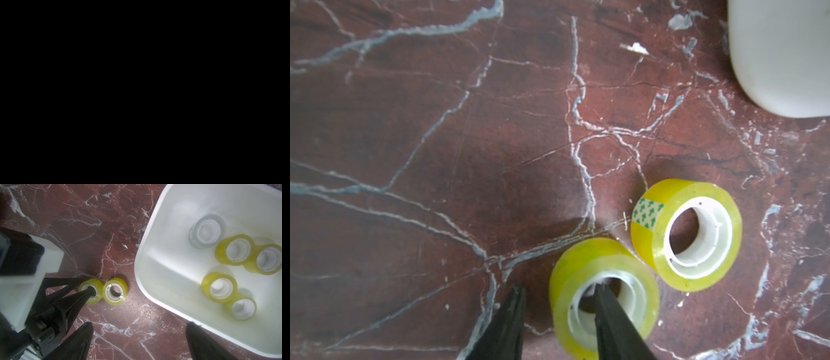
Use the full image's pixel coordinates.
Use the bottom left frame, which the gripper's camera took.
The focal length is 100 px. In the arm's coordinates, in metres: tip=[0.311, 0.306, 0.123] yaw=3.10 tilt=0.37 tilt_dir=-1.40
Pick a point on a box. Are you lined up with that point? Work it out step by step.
Box: pixel (167, 278)
Going straight down, the gripper lands at: (143, 290)
Offset right in the image: about 0.046 m
Offset up in the image: about 0.028 m
Image right, in the arm's axes = (cos(yaw), sin(yaw)) = (cos(3.10), sin(3.10)) = (-0.999, 0.042)
Image up, in the arm's axes = (-sin(yaw), cos(yaw)) = (-0.042, -0.999)
Move = offset right * image right + offset up * image up = 0.046 * (-0.999, 0.042) + 0.028 * (-0.042, -0.999) = (-0.047, -0.026) m
New position = tip + move = (0.311, 0.306) + (-0.047, -0.026) = (0.264, 0.280) m
Length of the move = sqrt((-0.047)^2 + (-0.026)^2) = 0.054 m
Lined up (within 0.02 m)? 0.054 >= 0.02, so no
